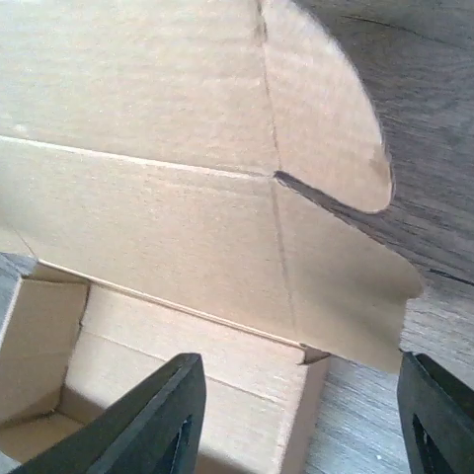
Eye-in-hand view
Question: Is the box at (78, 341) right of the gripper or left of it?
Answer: To reach the box at (78, 341), the hand has to go left.

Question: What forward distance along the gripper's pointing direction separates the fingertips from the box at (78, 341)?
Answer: In the pointing direction, the distance still to close between the jaws and the box at (78, 341) is 14.1 cm.

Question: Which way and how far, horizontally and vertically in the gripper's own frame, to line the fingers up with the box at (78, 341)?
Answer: The in-plane displacement from the gripper axis to the box at (78, 341) amounts to 15.8 cm to the left and 11.1 cm down.

